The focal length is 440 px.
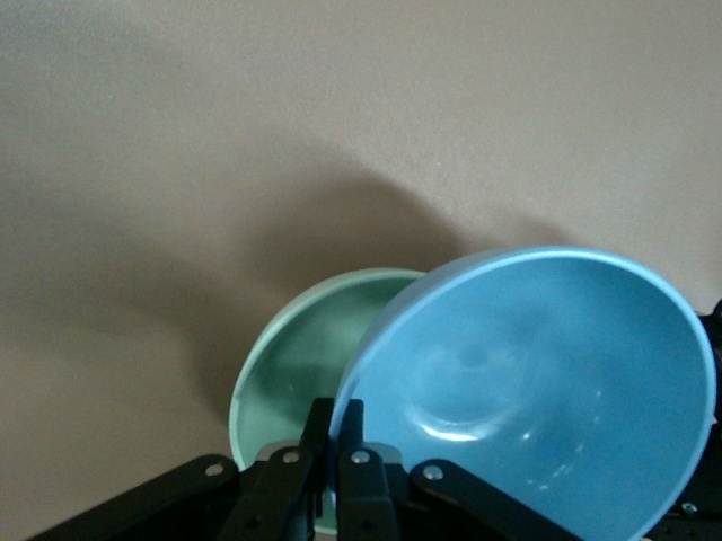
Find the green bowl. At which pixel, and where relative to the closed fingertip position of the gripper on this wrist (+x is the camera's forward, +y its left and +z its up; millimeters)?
(300, 360), offset (60, 22, 19)

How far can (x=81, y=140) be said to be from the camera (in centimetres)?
18.2

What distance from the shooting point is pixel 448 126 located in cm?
21.5

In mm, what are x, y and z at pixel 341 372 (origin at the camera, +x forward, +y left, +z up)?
(234, 12, -52)

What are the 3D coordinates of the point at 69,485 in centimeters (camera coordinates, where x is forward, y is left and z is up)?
(22.9, 15.6, -11.1)

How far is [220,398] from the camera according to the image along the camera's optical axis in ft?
0.766

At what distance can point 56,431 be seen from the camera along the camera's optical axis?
0.718ft

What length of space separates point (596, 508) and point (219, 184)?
0.684 ft

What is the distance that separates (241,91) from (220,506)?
0.531 ft

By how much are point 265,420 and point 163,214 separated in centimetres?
10.9

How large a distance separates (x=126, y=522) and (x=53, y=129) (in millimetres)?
163

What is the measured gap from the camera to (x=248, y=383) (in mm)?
199

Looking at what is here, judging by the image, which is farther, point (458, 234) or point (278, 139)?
point (458, 234)

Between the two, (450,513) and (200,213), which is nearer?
(450,513)

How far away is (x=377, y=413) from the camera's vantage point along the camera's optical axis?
18.3cm

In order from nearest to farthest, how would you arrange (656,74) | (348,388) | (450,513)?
(450,513) → (348,388) → (656,74)

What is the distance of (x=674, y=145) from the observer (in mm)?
247

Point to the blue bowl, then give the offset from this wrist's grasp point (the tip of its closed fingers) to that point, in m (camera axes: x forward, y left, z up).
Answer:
(540, 383), offset (0.027, -0.088, 0.015)

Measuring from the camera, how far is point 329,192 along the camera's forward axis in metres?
0.212
